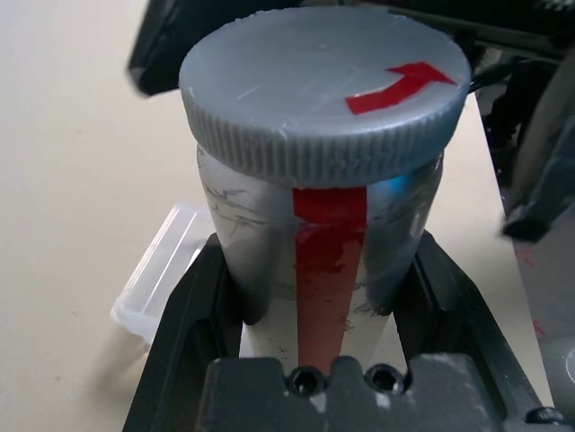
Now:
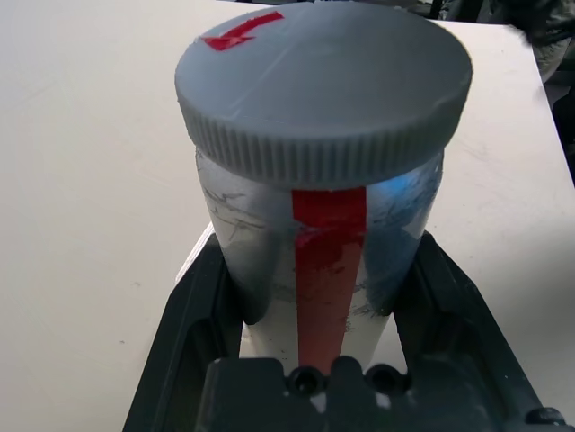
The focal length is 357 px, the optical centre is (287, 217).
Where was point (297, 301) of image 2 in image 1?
on the gripper
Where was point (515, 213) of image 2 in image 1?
[457, 219]
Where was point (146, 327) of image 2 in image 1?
[84, 360]
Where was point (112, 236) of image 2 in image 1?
[45, 260]
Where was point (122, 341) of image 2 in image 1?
[56, 379]
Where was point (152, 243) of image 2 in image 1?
[90, 266]
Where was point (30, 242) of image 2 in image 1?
out of view
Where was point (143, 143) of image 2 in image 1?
[80, 154]
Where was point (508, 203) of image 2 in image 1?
[451, 209]
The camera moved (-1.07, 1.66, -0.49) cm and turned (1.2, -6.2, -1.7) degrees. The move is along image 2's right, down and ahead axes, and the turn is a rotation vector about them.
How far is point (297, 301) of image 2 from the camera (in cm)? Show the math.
Same point in image 1: it moves with the camera, so can't triangulate
Depth by eye ≈ 8.3 cm
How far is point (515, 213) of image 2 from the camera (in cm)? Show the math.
Same point in image 1: (457, 219)
Lens distortion: small
Without the rotation = (457, 219) rotated by (-1.2, 6.2, 1.7) degrees = (507, 233)
Disparity in y = 233 − 213 = 20 px
Pixels from centre = 233 − 217 = 16 px
Depth = (focal length × move down − pixels from centre × move ahead) / disparity = (357 × 1.66 − 16 × (-0.49)) / 20 = (592.62 − (-7.84)) / 20 = 600.46 / 20 = 30.0 cm
